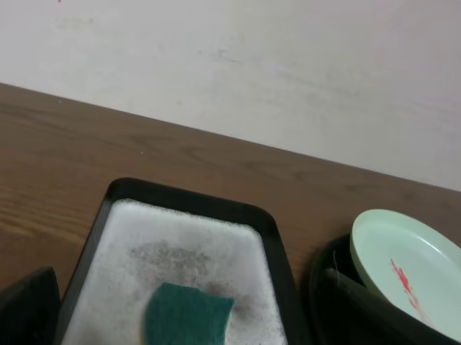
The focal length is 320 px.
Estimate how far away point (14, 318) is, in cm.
7.3
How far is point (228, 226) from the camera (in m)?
0.366
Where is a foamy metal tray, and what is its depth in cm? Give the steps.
Location: (176, 236)
Endpoints: (78, 263), (288, 263)
Size in pixels = 288 - 78 = 210 px
Actual size ≈ 20.8 cm
Distance from the camera = focal length × actual size / size in pixels = 320 × 20.8 / 210 = 31.7 cm
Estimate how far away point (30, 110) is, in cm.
50.4
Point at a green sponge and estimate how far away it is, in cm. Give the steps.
Location: (187, 313)
Endpoints: (145, 313), (225, 328)
Size in pixels = √((225 - 145)² + (328 - 313)²) = 81 px
Actual size ≈ 6.3 cm
Distance from the camera = focal length × actual size / size in pixels = 320 × 6.3 / 81 = 24.9 cm
